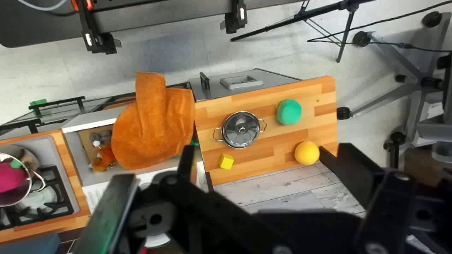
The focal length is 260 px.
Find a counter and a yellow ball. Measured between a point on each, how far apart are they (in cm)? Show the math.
Counter: pixel (317, 132), depth ≈ 74.0 cm
Yellow ball: pixel (307, 153), depth ≈ 72.2 cm
Difference in the image plane ≈ 6.9 cm
Depth difference = 74.0 − 72.2 = 1.8 cm
Distance = √(difference in the image plane² + depth difference²) = √(6.9² + 1.8²) = 7.1 cm
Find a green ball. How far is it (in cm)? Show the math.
Pixel: (289, 112)
Edge pixels: (276, 112), (302, 112)
Size in the image = 302 − 276 = 26 px
Real size ≈ 6.6 cm
Distance = focal length × real size / size in the image = 260 × 6.6 / 26 = 66.0 cm
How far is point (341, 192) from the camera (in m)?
0.66
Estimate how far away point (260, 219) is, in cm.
8.4
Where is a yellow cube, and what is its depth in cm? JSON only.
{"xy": [226, 162], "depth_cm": 70.4}
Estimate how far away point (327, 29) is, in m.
1.34
